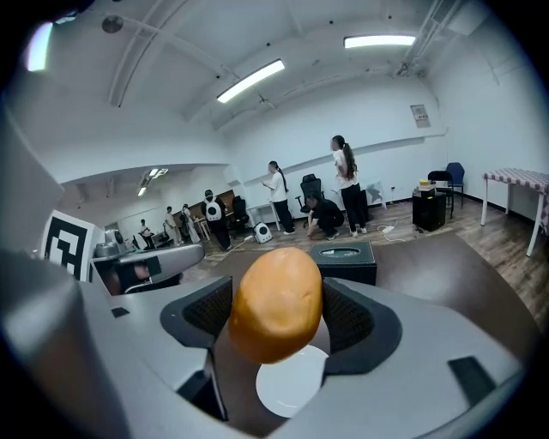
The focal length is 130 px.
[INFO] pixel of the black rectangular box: x=343, y=259
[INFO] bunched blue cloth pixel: Not in frame.
